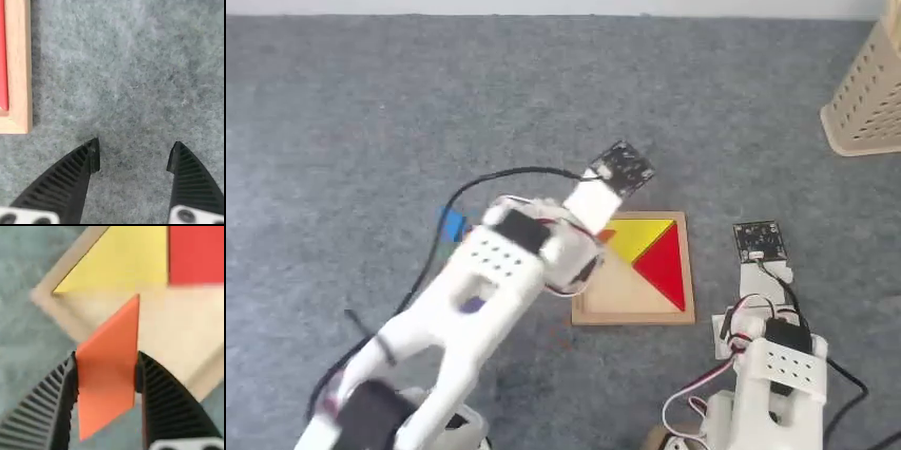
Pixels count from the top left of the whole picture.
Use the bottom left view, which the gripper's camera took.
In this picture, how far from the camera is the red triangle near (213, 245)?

15.2 centimeters

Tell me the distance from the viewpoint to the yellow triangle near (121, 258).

15.7 centimeters

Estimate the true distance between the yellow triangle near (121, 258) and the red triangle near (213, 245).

5.0 centimeters

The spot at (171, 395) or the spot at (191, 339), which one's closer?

The spot at (171, 395)

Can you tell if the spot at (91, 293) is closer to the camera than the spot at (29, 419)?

No

